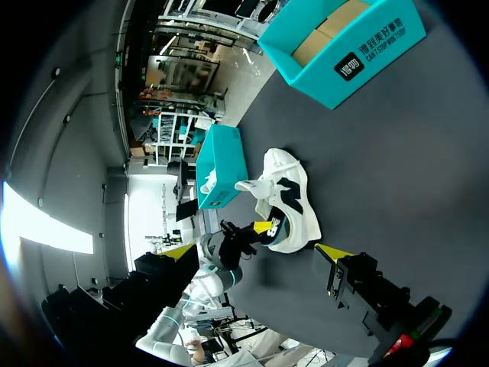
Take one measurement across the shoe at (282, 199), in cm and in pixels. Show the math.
Real size ≈ 13.6 cm
Edges: (258, 213), (306, 187)
Size in the image = sqrt((306 - 258)^2 + (213 - 187)^2) = 55 px
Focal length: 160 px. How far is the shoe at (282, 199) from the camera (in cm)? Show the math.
Depth = focal length * real size / size in the image = 160 * 13.6 / 55 = 39.6 cm
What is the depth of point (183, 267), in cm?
8.3
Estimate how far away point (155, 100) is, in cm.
235.4
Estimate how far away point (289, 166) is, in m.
0.394
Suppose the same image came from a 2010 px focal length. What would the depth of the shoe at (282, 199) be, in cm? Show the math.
Depth = focal length * real size / size in the image = 2010 * 13.6 / 55 = 497.0 cm
